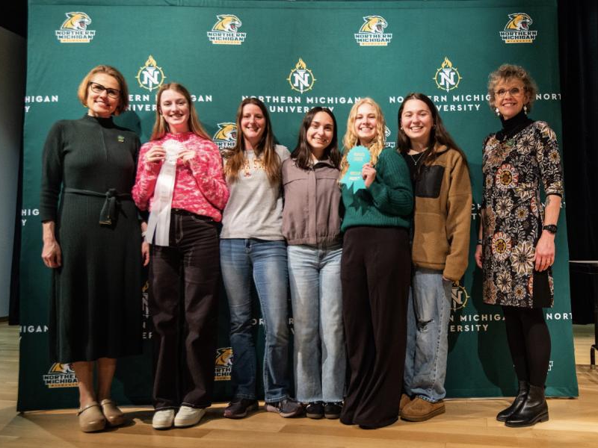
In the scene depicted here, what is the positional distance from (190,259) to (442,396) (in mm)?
1557

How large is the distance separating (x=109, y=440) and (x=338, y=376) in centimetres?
118

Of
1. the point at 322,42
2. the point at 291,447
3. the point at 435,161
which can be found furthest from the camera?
the point at 322,42

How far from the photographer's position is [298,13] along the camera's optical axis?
314 centimetres

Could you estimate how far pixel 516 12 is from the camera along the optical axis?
10.4ft

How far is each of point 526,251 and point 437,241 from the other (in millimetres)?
440

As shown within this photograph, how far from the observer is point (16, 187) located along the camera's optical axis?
6.39m

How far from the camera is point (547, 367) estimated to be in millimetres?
2507

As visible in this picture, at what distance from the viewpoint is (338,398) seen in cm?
259

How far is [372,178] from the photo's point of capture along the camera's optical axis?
243 cm

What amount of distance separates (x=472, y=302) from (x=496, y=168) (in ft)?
3.03

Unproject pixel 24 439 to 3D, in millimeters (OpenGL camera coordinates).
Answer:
(-1369, -1075, -2417)

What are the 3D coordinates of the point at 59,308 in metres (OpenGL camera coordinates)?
(-1.22, -0.43, -2.48)

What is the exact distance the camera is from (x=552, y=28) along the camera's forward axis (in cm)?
317

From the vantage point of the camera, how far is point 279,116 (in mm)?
3111

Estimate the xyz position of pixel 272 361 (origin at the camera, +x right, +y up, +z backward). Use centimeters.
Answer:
(-15, -76, -269)

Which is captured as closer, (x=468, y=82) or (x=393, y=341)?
(x=393, y=341)

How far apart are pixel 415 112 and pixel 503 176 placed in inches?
22.8

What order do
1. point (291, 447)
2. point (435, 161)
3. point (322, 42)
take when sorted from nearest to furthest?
point (291, 447) → point (435, 161) → point (322, 42)

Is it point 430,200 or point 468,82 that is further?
point 468,82

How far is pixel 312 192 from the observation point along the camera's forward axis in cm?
260

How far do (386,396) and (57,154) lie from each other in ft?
6.92

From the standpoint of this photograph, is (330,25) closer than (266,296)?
No
